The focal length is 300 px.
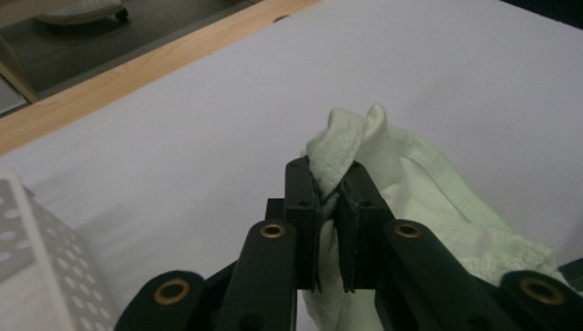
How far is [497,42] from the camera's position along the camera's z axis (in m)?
0.392

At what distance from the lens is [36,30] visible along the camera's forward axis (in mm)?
1564

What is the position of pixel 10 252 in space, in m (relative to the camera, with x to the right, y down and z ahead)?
(-0.211, 0.065, 0.227)

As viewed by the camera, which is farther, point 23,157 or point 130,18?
point 130,18

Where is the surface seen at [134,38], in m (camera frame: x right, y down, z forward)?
(-0.779, -0.631, 1.495)

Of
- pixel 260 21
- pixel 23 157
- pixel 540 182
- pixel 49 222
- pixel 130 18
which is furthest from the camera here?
pixel 130 18

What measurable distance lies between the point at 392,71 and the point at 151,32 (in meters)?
1.524

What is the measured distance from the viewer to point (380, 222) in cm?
7.7

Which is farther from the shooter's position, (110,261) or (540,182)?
(540,182)

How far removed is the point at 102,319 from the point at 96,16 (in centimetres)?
174.4

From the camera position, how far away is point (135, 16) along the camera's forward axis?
5.285 feet

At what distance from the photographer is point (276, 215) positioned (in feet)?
0.290

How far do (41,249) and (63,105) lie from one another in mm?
291

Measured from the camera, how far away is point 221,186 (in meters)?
0.281

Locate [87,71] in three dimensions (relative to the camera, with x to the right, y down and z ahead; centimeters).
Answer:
(-92.0, -42.1, 135.4)

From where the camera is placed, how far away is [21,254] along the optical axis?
23.3 cm

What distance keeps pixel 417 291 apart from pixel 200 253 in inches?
8.62

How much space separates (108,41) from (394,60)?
159.0 centimetres

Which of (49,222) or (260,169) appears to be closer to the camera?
(49,222)

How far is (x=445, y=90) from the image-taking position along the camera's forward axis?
1.129ft

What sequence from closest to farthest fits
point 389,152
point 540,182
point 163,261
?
1. point 389,152
2. point 163,261
3. point 540,182

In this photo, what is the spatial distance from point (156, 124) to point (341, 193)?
29.1cm

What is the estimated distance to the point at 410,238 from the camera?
6.8 cm
